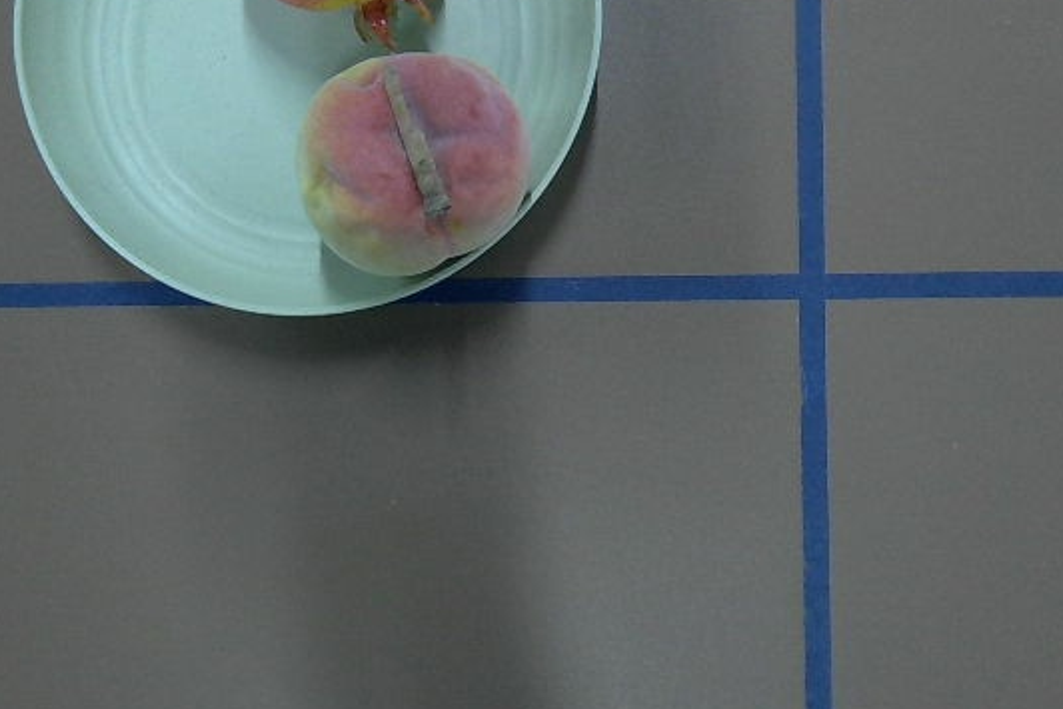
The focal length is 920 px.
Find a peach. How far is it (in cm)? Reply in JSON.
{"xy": [412, 140], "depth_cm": 30.3}
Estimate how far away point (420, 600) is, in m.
0.374
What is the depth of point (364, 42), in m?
0.377
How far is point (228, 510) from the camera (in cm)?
38.0
